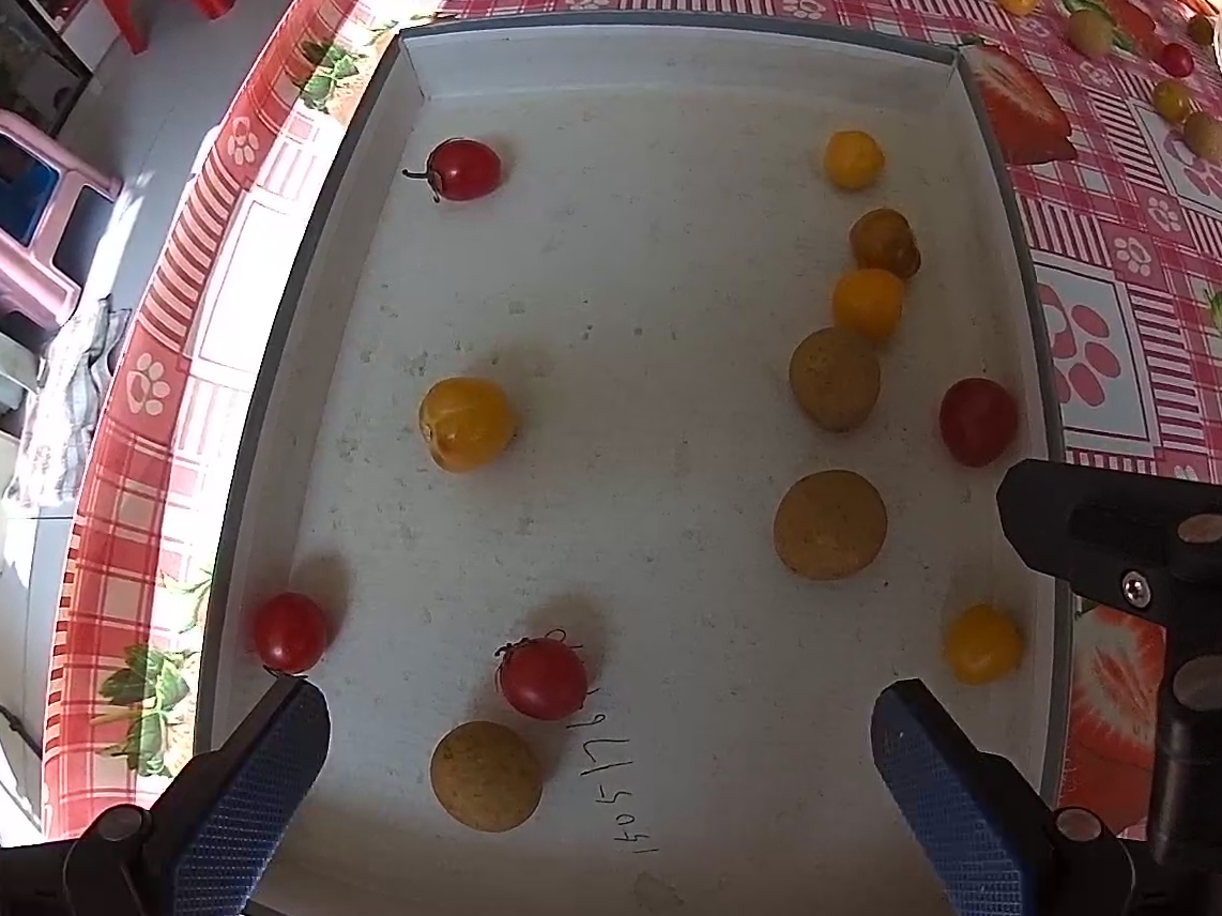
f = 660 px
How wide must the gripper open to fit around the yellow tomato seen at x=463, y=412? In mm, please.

23 millimetres

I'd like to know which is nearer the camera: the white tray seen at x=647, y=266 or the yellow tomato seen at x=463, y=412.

The yellow tomato sits closer.

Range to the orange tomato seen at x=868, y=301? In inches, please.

Depth: 6.4 inches.

